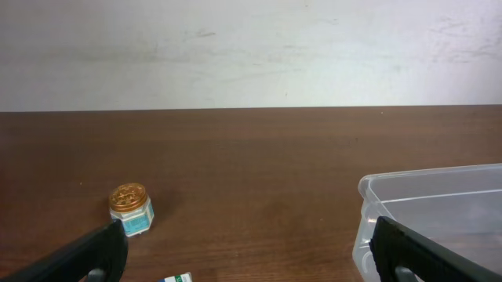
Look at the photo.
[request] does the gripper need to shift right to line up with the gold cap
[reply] No
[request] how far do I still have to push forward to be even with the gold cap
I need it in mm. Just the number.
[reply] 150
